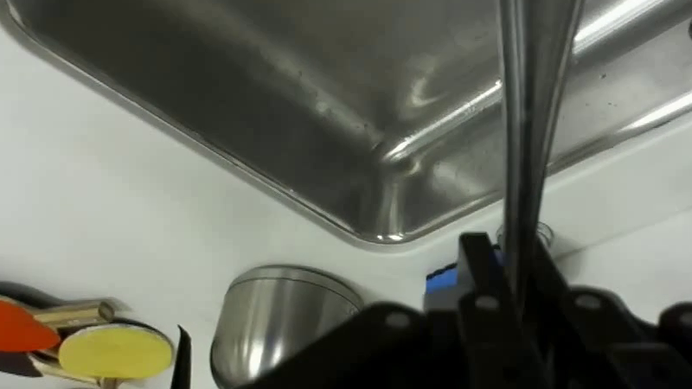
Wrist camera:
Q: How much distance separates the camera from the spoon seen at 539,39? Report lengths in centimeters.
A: 14.7
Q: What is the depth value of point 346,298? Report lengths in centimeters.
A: 73.5
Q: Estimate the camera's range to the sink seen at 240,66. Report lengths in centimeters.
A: 63.3
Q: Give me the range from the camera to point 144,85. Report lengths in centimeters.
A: 55.8
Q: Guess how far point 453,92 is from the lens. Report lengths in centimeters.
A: 65.1
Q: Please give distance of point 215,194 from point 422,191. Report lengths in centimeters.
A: 20.8
